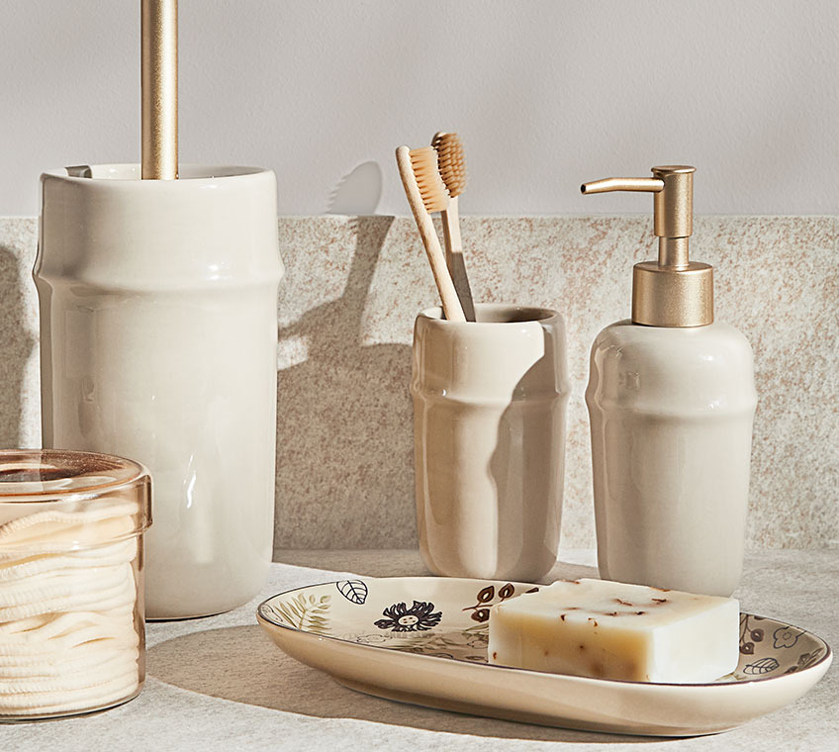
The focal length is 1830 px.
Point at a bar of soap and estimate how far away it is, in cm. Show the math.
Location: (616, 631)
Edge pixels: (490, 627), (737, 637)
Size in the image = √((737 - 490)² + (637 - 627)²) = 247 px
Real size ≈ 9.0 cm
Depth = focal length · real size / size in the image = 1830 · 9.0 / 247 = 66.7 cm
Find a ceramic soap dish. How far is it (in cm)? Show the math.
Location: (459, 676)
Edge pixels: (261, 624), (799, 696)
Size in the image = √((799 - 261)² + (696 - 624)²) = 543 px
Real size ≈ 19.9 cm
Depth = focal length · real size / size in the image = 1830 · 19.9 / 543 = 67.1 cm
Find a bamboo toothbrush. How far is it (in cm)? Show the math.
Location: (451, 216)
Edge pixels: (443, 131), (467, 321)
Size in the image = √((467 - 443)² + (321 - 131)²) = 192 px
Real size ≈ 8.6 cm
Depth = focal length · real size / size in the image = 1830 · 8.6 / 192 = 82.0 cm
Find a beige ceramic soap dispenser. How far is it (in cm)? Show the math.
Location: (671, 416)
Edge pixels: (665, 169), (674, 588)
Size in the image = √((674 - 665)² + (588 - 169)²) = 419 px
Real size ≈ 17.5 cm
Depth = focal length · real size / size in the image = 1830 · 17.5 / 419 = 76.4 cm
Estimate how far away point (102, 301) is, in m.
0.738
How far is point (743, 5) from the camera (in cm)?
85.4
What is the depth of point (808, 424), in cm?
86.5
